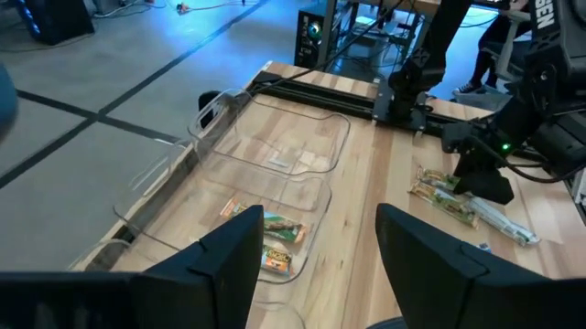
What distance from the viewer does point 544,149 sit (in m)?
0.409

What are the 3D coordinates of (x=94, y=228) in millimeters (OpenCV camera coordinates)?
(-970, 298, 1423)

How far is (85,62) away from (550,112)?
3.320m

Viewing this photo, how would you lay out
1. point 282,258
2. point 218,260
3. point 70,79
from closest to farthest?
1. point 218,260
2. point 282,258
3. point 70,79

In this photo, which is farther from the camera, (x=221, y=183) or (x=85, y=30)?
(x=85, y=30)

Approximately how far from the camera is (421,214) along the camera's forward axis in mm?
533

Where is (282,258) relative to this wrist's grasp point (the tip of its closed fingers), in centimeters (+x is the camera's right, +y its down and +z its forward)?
(-2.8, 11.1, 31.6)

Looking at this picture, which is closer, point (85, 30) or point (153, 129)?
point (153, 129)

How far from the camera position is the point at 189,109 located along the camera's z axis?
225.9cm

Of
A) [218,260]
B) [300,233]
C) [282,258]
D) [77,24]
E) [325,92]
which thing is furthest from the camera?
[77,24]

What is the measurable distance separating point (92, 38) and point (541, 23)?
12.390 feet

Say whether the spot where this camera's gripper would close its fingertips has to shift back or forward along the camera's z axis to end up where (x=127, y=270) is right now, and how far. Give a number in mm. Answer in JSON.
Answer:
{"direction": "forward", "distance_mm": 303}

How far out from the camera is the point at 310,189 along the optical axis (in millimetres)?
555

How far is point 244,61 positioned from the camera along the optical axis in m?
2.952

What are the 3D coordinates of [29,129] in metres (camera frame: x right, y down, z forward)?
(-1.738, -0.252, 1.921)

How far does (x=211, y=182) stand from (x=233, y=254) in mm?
497

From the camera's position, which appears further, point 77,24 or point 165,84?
point 77,24

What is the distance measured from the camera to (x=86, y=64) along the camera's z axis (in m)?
2.641

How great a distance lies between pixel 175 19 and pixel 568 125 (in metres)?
4.148

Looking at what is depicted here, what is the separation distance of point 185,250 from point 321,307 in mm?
376

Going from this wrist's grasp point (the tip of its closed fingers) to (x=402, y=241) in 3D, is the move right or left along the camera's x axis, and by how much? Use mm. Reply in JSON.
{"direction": "right", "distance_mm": 20}

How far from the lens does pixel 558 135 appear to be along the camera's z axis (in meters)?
0.396

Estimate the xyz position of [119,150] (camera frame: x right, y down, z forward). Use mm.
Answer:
(-1102, -109, 1848)

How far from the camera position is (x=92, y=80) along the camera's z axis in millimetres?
2442

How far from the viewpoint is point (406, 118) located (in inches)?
28.38

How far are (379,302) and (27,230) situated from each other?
169.8cm

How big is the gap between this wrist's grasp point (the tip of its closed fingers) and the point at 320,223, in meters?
0.399
